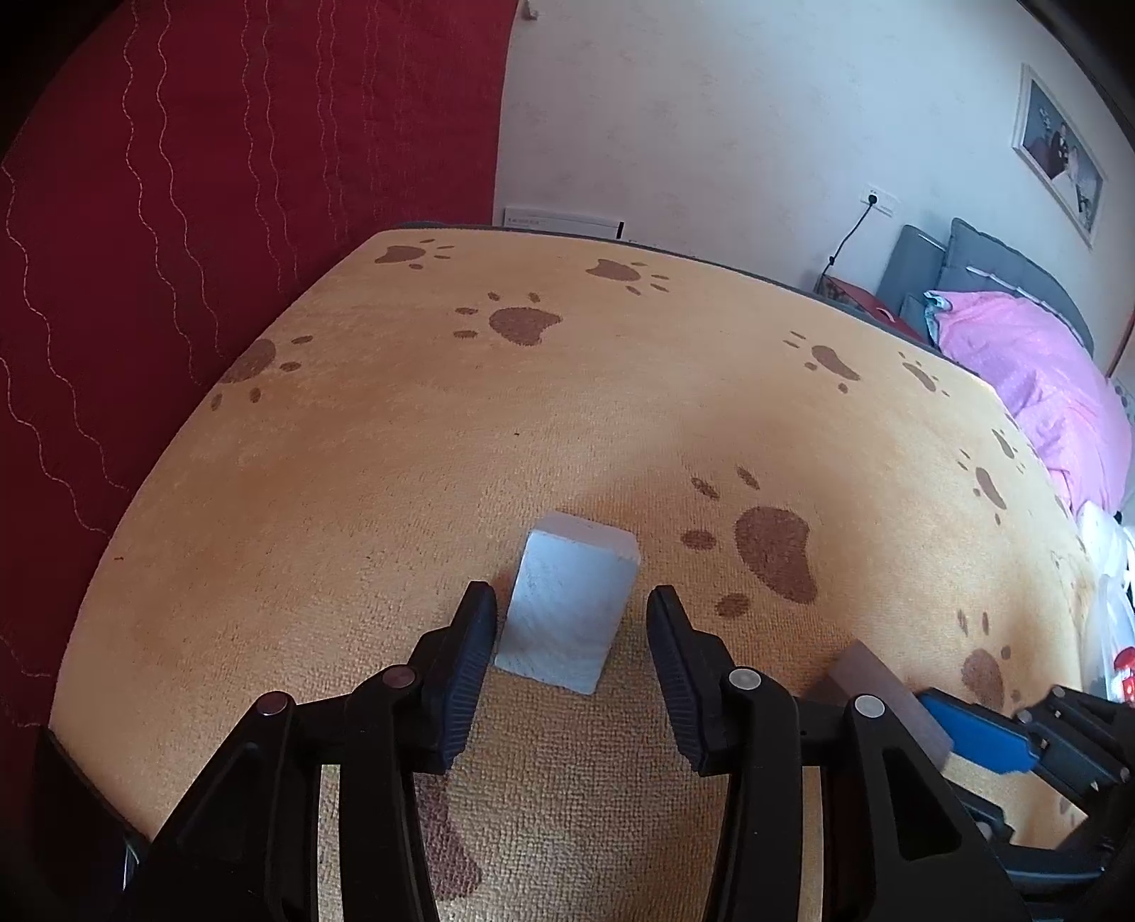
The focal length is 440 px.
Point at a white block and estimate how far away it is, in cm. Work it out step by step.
Position in the image: (577, 574)
Endpoints: (515, 585), (621, 617)
Apparent span = √((621 - 515)² + (617 - 585)²) = 111 px
True span ≈ 2.8 cm
Depth = focal length × true span / apparent span = 440 × 2.8 / 111 = 11.1 cm
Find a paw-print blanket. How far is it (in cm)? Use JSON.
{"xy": [825, 484], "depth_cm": 18.1}
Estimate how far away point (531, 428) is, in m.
0.18
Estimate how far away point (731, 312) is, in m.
0.28
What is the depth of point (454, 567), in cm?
13.2
